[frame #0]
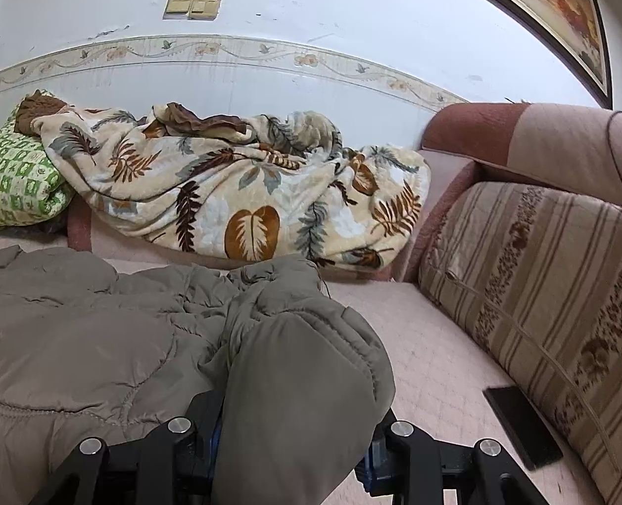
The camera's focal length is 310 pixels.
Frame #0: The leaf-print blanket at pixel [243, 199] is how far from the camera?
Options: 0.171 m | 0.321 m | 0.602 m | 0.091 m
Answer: 0.602 m
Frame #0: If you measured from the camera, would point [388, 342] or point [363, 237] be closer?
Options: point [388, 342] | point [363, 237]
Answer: point [388, 342]
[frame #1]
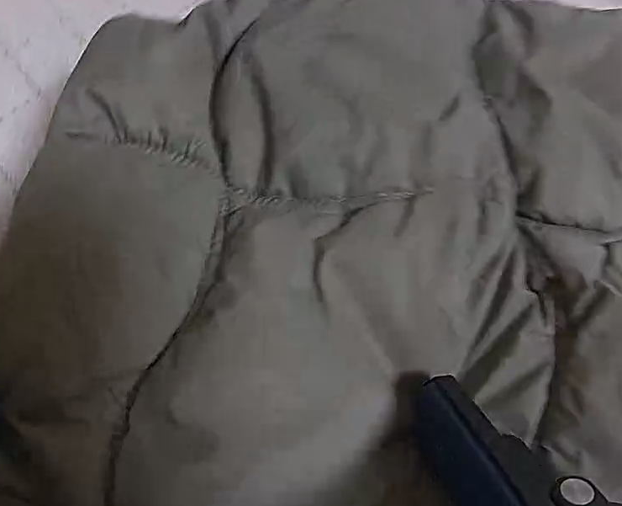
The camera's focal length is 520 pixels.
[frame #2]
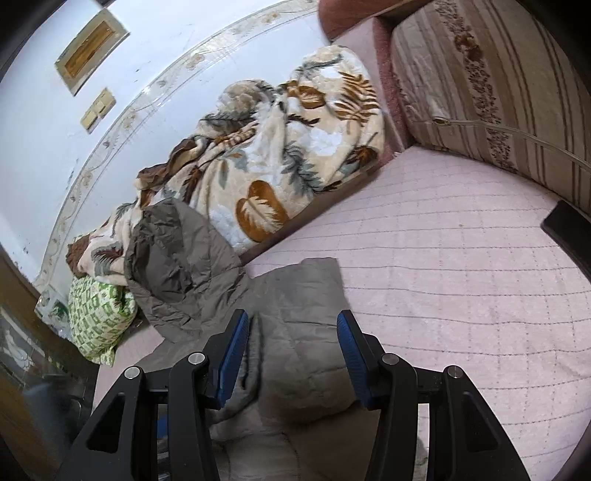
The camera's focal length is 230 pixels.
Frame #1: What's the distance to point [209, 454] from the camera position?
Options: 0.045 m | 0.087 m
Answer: 0.087 m
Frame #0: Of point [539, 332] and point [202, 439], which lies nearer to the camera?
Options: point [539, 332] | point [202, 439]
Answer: point [202, 439]
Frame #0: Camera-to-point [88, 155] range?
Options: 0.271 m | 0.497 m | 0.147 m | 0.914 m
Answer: 0.497 m
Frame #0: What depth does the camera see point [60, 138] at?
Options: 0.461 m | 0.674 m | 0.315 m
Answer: 0.461 m
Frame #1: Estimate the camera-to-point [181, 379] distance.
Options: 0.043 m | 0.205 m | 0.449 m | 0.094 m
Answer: 0.094 m
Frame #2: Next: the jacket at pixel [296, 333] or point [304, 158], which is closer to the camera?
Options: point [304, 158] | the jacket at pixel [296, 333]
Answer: the jacket at pixel [296, 333]
